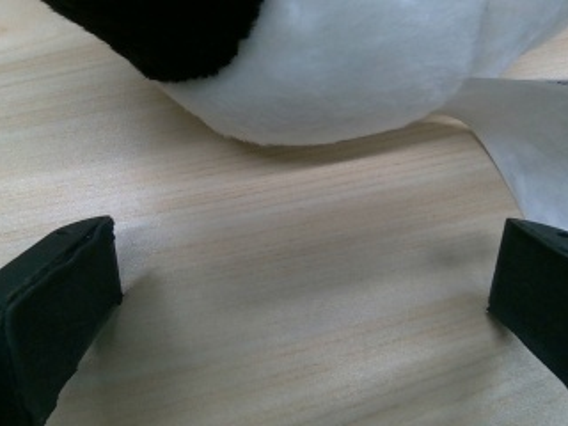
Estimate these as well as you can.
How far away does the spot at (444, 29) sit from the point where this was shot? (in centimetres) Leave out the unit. 7.0
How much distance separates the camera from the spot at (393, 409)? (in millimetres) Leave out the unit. 87
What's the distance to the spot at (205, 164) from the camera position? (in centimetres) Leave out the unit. 11.4
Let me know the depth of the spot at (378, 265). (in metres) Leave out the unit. 0.102
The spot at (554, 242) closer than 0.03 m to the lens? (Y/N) N
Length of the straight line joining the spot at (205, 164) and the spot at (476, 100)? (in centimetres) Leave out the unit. 7.7
